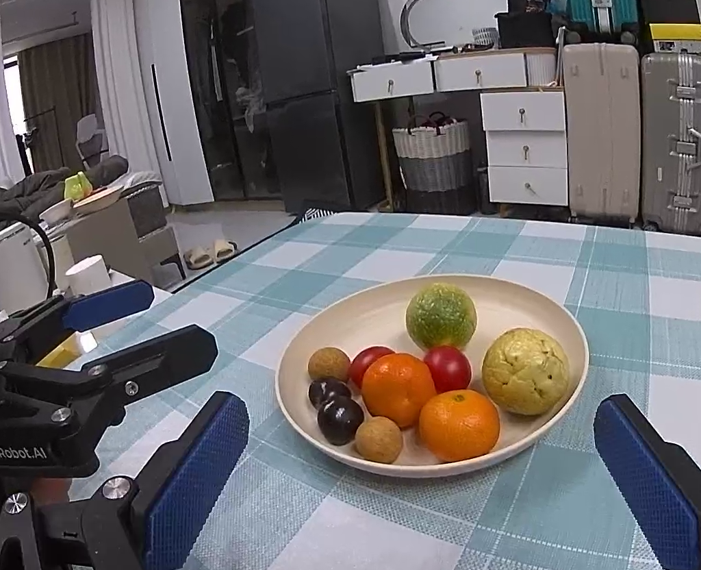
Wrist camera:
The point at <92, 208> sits 1.10 m from the camera.
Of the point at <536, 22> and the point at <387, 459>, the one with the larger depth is the point at <536, 22>.
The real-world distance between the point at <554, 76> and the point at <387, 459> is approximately 1.64 m.
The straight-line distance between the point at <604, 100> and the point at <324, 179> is 1.42 m.
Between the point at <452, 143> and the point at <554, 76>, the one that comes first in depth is the point at <554, 76>.
